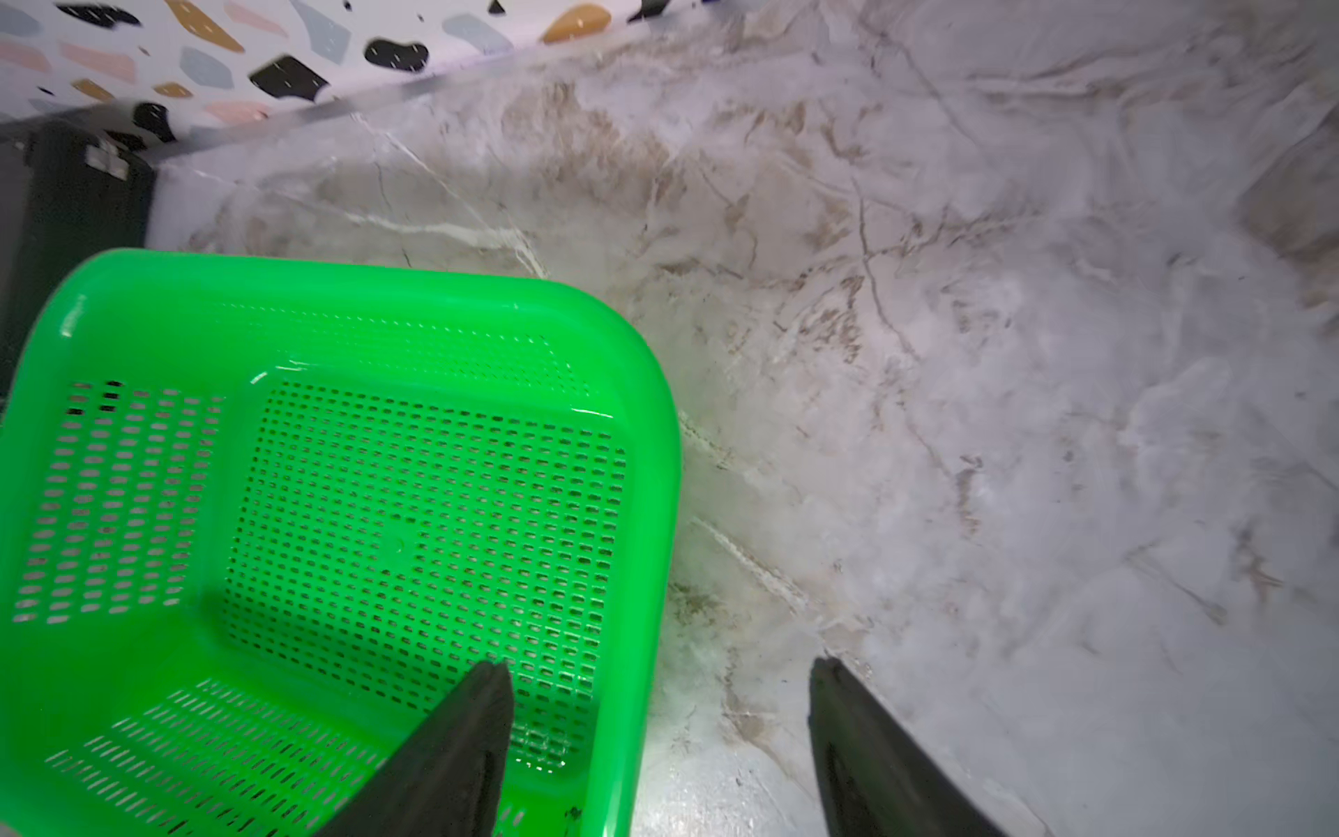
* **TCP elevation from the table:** 15.8 cm
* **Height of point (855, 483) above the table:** 0.0 cm
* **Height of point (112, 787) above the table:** 8.0 cm
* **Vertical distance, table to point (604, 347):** 9.4 cm
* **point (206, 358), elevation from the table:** 4.2 cm
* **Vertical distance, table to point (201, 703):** 3.4 cm
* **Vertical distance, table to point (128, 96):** 2.5 cm
